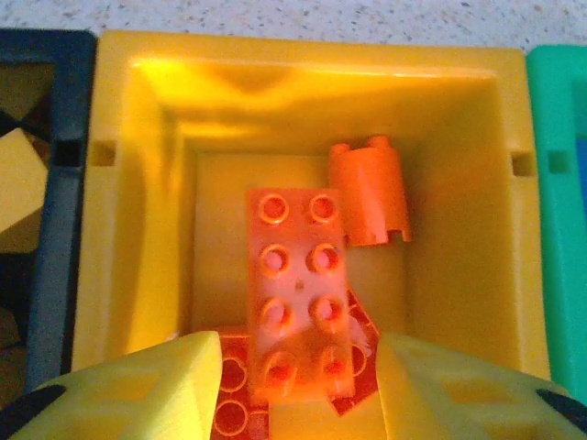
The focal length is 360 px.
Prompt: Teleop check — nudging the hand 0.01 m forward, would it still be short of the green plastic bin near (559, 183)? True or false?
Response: True

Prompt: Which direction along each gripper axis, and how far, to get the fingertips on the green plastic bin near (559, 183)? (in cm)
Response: Right: 7.1 cm, then up: 3.8 cm, then forward: 2.4 cm

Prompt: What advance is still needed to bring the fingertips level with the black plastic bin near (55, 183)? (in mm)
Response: 16 mm

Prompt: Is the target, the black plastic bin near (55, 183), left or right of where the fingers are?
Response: Left

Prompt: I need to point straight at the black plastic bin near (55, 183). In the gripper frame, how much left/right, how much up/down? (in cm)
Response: Left: 6.2 cm, then up: 4.0 cm

